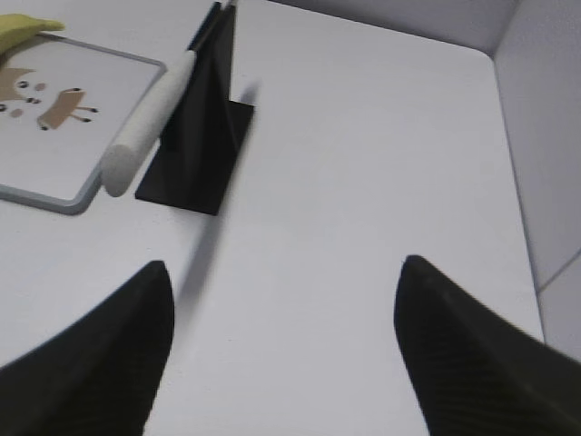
(1) what depth is the surface at <141, 282> at
No need to be exact.
Solution: roughly 10 centimetres
(2) checking depth order, the surface at <189, 242> or the surface at <148, 344> nearer the camera?
Solution: the surface at <148, 344>
(3) How far do you reckon the surface at <141, 282> is from the surface at <189, 242>? No need to be exact.
Solution: roughly 30 centimetres
(4) Looking at this photo, what's the depth of the surface at <390, 363>? No need to be exact.
Solution: roughly 36 centimetres
(5) depth from camera for the surface at <451, 165>
No need to be exact.
Solution: roughly 51 centimetres
(6) How far does the surface at <291, 43> lie from the point of view of this shot? No need to be exact.
Solution: roughly 60 centimetres
